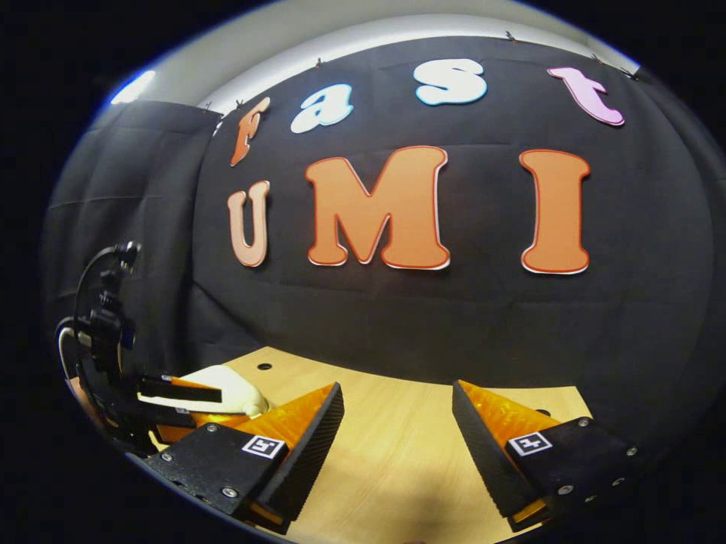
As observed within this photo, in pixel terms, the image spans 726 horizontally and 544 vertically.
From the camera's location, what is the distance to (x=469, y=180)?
1.411 feet

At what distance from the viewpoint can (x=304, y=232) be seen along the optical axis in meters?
0.649

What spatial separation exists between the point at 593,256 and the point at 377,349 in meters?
0.605

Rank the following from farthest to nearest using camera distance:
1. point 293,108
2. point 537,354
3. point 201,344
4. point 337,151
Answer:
point 201,344
point 293,108
point 337,151
point 537,354

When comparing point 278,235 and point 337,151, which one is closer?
point 337,151

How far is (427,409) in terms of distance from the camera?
19.43 inches

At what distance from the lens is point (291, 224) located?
0.669 m

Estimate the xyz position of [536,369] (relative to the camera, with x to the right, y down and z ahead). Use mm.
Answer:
(423, 276, 445)

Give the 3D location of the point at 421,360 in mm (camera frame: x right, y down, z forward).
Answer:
(150, 267, 591)

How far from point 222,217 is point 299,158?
18.06 inches

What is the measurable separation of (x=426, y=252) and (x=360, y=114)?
460 millimetres

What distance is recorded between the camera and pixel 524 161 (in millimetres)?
367

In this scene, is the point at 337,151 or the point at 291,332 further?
the point at 291,332

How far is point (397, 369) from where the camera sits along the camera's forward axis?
2.096 feet

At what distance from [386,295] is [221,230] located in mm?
748

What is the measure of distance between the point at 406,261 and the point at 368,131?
15.16 inches

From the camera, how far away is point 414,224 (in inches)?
19.57

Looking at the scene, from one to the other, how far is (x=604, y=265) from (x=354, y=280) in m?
0.600

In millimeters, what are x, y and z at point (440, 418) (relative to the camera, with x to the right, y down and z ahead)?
(168, 388, 450)

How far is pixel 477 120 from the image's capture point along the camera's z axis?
1.283 feet

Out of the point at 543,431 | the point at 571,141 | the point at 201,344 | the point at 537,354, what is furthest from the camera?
the point at 201,344

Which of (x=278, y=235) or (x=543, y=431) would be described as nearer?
(x=543, y=431)

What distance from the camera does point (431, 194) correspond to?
1.537ft
